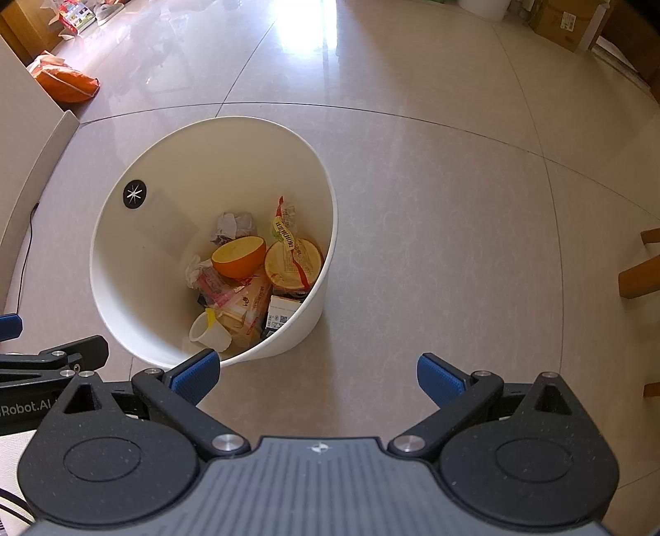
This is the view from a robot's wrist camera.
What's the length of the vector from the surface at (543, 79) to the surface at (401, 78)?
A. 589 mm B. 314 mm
A. 589 mm
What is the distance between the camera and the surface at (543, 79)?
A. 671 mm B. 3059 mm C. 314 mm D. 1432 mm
A. 671 mm
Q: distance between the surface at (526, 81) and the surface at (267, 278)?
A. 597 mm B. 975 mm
B. 975 mm
